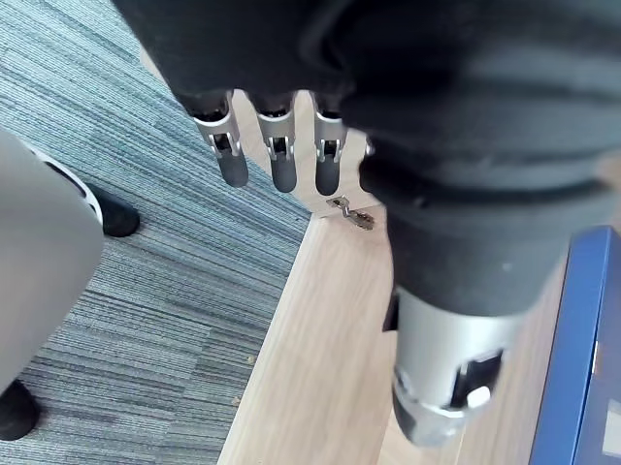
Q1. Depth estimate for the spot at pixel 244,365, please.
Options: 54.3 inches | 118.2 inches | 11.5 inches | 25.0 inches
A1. 25.0 inches

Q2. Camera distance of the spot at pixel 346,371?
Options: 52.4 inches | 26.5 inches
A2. 26.5 inches

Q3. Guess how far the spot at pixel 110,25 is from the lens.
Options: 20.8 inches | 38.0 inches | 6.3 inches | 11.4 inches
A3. 20.8 inches

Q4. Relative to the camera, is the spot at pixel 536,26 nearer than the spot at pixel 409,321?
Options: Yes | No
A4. Yes

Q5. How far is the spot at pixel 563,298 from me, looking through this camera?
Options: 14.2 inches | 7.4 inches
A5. 14.2 inches

